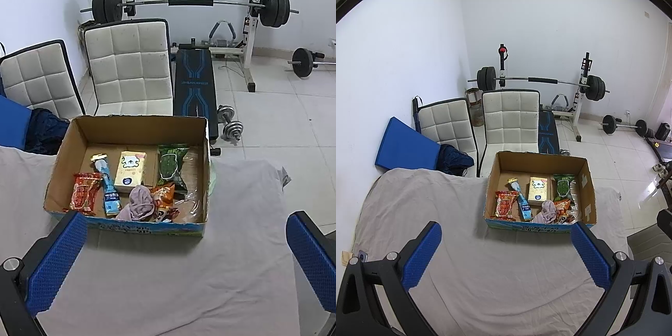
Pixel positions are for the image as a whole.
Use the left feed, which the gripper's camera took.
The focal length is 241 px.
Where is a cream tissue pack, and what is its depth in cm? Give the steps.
Location: (131, 172)
Endpoints: (126, 193), (134, 151)
Size in the image = √((134 - 126)² + (193 - 151)²) = 43 px
Actual size ≈ 10.0 cm
Distance = focal length × actual size / size in the image = 241 × 10.0 / 43 = 56.0 cm
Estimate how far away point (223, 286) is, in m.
0.43
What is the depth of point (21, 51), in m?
0.88
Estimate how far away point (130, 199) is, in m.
0.49
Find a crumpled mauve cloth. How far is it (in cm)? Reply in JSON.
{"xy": [138, 205], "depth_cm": 48.3}
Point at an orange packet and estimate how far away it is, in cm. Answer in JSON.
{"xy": [163, 196], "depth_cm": 49.4}
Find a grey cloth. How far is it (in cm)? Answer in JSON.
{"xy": [172, 301], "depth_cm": 40.5}
